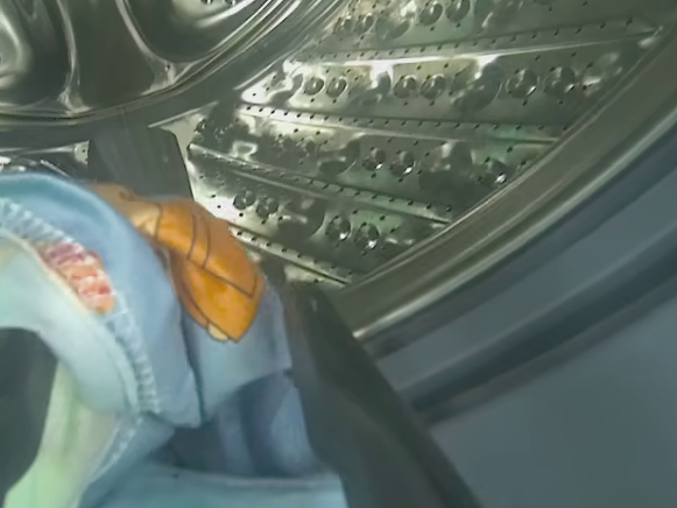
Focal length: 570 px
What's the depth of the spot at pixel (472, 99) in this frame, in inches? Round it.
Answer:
12 in
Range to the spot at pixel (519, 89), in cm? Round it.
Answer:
29 cm
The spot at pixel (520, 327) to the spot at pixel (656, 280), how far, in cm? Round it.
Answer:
3 cm
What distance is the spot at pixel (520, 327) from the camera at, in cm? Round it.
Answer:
15 cm
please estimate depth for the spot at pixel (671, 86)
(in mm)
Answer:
142 mm
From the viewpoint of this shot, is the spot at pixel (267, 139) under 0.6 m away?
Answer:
yes
